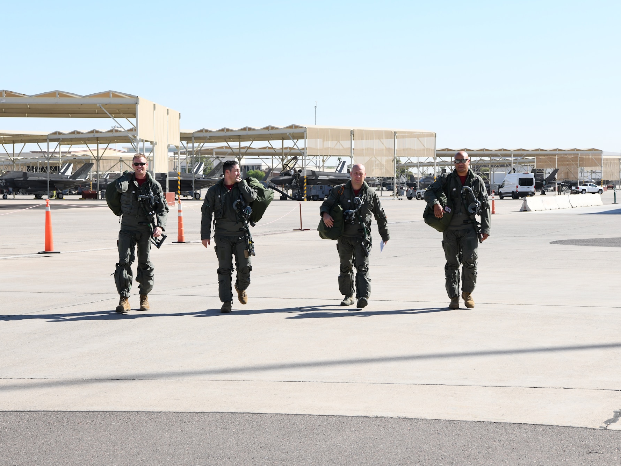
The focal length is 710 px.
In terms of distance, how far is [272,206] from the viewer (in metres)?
47.7

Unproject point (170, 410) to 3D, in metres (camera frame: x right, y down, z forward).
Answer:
(-0.94, 1.19, 4.77)

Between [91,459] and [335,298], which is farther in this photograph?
[335,298]

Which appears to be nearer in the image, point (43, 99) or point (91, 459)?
point (91, 459)

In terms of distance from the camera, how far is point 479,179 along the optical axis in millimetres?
8776

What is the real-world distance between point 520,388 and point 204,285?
21.2 feet

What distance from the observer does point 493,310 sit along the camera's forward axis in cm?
847

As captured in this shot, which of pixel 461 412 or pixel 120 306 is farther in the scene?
pixel 120 306

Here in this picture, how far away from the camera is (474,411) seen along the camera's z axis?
4.67 m

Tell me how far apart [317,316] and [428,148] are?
60.5m

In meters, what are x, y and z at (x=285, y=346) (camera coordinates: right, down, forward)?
(-0.23, 1.06, 6.64)

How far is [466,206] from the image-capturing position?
8.72 metres

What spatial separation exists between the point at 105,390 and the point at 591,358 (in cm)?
397

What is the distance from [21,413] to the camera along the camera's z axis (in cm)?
474

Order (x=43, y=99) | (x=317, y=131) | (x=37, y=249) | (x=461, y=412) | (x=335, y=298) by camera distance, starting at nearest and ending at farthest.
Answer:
(x=461, y=412) → (x=335, y=298) → (x=37, y=249) → (x=43, y=99) → (x=317, y=131)

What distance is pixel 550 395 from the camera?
502 centimetres

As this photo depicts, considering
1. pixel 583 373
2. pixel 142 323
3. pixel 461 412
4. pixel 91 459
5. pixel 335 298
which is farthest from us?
pixel 335 298

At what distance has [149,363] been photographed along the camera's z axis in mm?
6069

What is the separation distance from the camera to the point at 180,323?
7.84m

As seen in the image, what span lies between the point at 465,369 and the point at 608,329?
2285 mm

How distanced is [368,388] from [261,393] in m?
0.78

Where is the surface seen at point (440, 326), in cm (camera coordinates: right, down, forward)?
(138, 99, 757)

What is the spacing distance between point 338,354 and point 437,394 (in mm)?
1441
